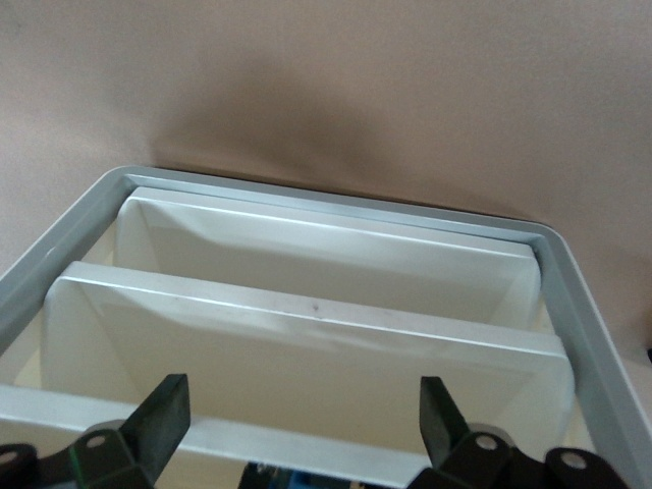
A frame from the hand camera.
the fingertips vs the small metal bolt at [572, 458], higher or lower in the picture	Higher
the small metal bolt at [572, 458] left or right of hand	Right
